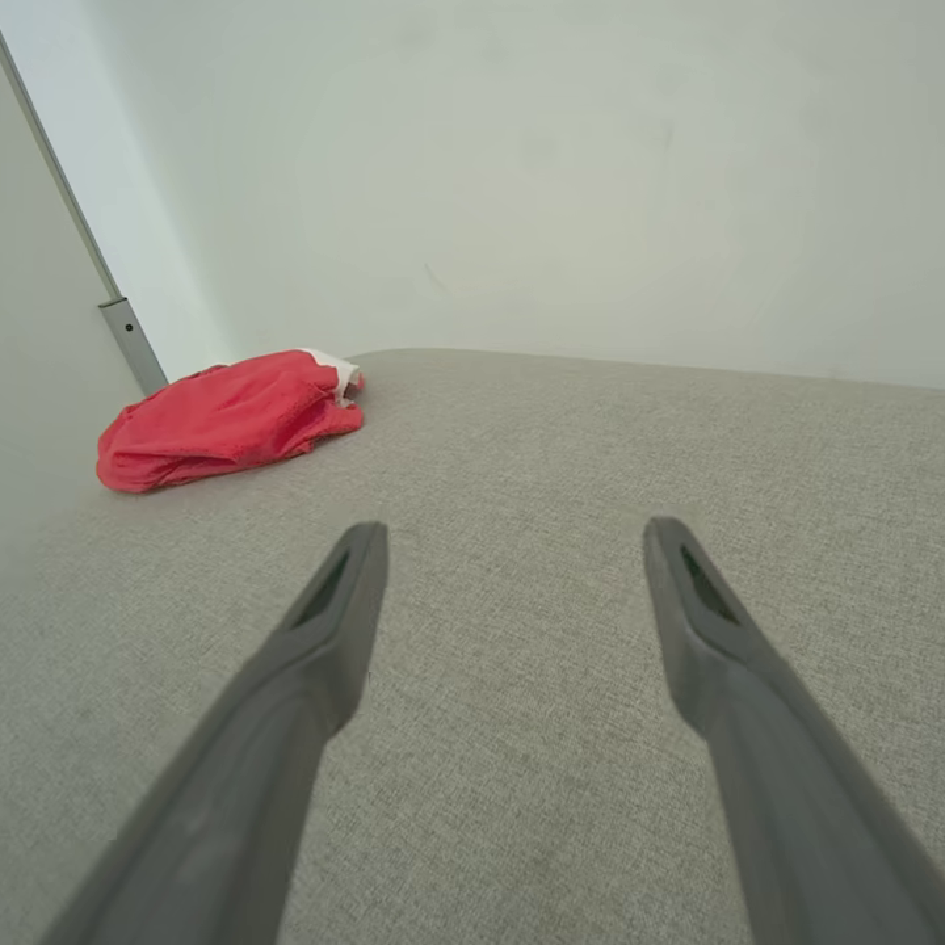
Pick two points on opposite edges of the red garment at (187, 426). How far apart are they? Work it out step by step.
Physical span ≈ 16.1 cm
Edge pixels: (98, 447), (335, 393)
Span in the image = √((335 − 98)² + (447 − 393)²) = 243 px
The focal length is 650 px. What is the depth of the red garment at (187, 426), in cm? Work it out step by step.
Distance = focal length × physical span / span in the image = 650 × 16.1 / 243 = 43.1 cm
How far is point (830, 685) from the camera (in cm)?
19.3
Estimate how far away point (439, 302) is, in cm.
78.8
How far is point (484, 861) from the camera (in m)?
0.17
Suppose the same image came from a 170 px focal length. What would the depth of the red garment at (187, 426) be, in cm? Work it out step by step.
Distance = focal length × physical span / span in the image = 170 × 16.1 / 243 = 11.3 cm
